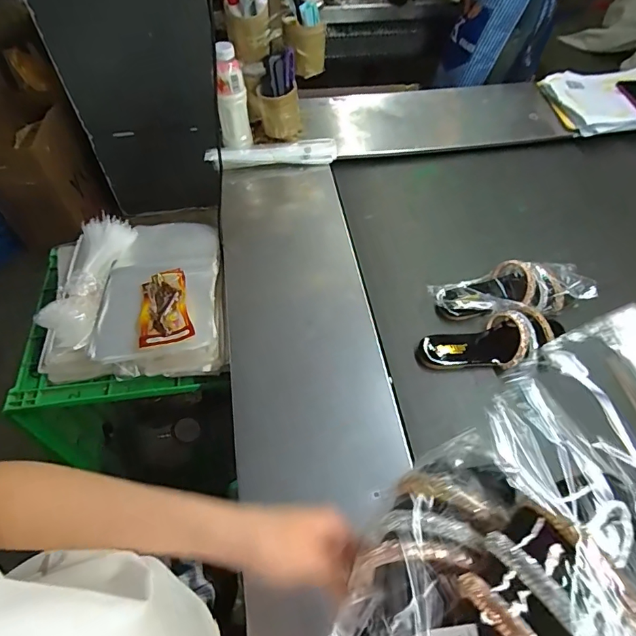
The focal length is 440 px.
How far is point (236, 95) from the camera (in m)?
0.876
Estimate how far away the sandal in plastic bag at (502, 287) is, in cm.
76.6
